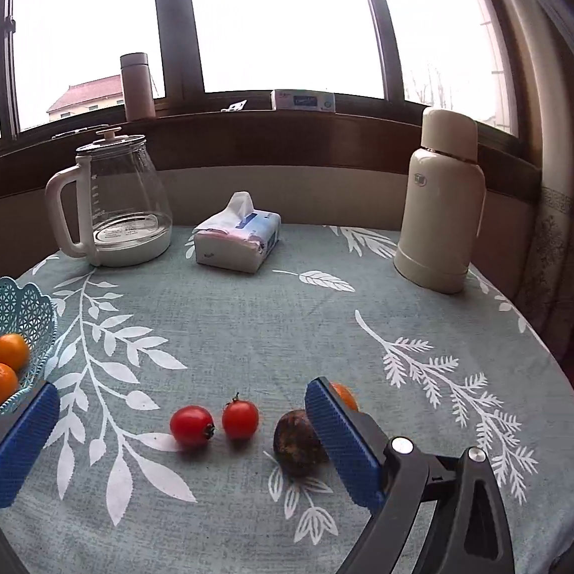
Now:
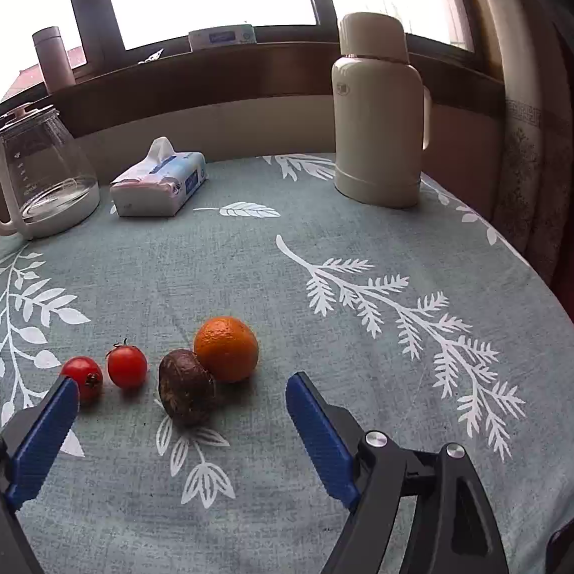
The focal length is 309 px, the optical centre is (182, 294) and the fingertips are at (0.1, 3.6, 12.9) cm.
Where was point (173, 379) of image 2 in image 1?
[301, 436]
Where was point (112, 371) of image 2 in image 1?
[227, 423]
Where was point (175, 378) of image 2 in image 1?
[304, 435]
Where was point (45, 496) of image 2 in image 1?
[152, 539]
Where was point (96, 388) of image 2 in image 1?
[210, 438]
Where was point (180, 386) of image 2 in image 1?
[309, 441]
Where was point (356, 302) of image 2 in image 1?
[422, 378]
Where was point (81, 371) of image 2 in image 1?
[199, 421]
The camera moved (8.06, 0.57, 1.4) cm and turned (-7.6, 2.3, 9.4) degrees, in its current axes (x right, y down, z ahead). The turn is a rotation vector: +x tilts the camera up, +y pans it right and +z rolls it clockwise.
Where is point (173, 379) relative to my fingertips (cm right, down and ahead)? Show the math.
In image 1: (301, 436)
Lens distortion: too large to triangulate
Estimated depth ~ 16.2 cm
Right of the camera = (x - centre x) * depth / focal length = (173 - 182) * 16.2 / 309 = -0.5 cm
Down from the camera = (y - centre y) * depth / focal length = (379 - 294) * 16.2 / 309 = 4.5 cm
Offset = (right, down, depth) - fingertips = (-0.5, 4.5, 16.2) - (0.1, 3.6, 12.9) = (-0.6, 0.9, 3.3) cm
Between the fingers? no
